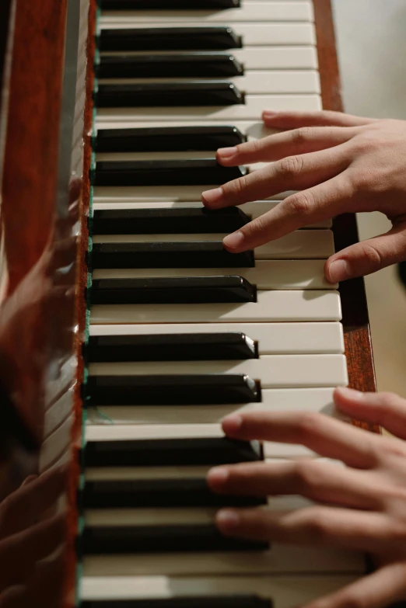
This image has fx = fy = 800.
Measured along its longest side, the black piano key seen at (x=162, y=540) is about 10 cm.
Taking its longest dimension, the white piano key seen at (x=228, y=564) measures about 14 cm.
